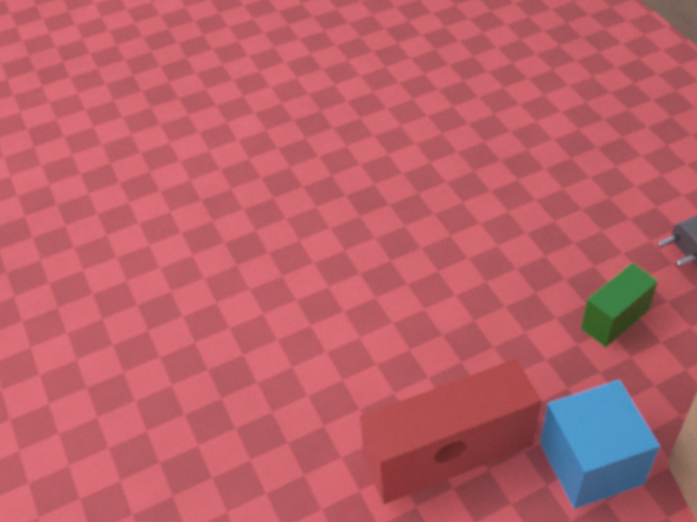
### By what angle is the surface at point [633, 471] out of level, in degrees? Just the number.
90

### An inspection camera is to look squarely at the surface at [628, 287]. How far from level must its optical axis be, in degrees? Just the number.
90

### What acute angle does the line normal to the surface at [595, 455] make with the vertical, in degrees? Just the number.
0

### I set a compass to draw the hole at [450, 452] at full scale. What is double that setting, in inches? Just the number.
0.8

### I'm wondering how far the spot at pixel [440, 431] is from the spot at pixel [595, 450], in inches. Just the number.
3.3

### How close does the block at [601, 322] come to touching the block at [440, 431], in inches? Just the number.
2.9

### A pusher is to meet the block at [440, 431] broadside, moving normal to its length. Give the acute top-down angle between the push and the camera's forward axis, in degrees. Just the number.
21

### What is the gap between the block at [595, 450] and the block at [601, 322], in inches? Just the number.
2.0

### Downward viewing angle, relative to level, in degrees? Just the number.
50

